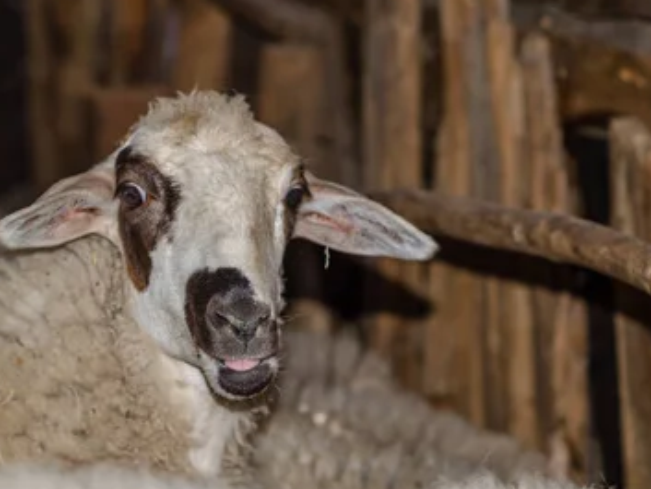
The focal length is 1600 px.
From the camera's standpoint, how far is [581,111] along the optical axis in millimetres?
4921

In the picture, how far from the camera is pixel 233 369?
368 centimetres

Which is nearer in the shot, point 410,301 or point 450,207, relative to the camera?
point 450,207

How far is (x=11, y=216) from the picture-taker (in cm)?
397

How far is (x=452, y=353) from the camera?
19.0ft

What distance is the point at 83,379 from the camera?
391 cm

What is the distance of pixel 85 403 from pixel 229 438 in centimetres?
44

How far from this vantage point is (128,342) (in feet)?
13.1

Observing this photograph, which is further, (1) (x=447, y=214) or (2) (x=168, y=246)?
(1) (x=447, y=214)

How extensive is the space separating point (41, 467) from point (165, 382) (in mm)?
1398

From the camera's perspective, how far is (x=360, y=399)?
5550 millimetres

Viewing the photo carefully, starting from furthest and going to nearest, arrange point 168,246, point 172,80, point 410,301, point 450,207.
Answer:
point 172,80 → point 410,301 → point 450,207 → point 168,246

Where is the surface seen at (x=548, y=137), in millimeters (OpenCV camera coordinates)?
(688, -331, 4992)

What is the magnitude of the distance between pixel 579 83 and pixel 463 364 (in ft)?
4.19

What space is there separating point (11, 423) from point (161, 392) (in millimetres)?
435

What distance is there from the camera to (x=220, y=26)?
802 cm

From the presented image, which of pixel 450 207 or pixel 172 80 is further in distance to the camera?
pixel 172 80

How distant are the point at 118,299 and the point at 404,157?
2.09 m

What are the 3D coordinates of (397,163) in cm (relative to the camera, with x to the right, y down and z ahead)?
(26, -30, 592)

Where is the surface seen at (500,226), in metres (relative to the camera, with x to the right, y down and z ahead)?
(0.49, -0.05, 4.50)

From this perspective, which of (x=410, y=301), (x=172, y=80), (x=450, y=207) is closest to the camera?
(x=450, y=207)

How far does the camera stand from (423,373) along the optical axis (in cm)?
597

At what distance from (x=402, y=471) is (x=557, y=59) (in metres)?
1.37
